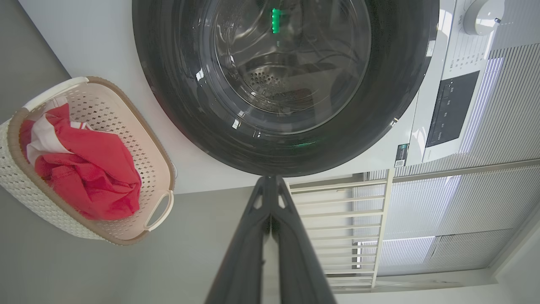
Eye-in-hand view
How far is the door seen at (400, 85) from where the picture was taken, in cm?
The camera is 35.4 cm from the door seen at (400, 85).
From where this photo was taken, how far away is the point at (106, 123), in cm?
I'd say 46.2 cm.
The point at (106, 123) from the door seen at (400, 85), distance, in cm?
About 62.2 cm, straight-line.
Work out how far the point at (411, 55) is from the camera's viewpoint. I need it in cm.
Estimated at 32.3 cm.
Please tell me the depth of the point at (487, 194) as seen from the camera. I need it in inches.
69.2 in from the camera.
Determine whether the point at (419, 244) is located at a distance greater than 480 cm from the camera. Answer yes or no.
No.
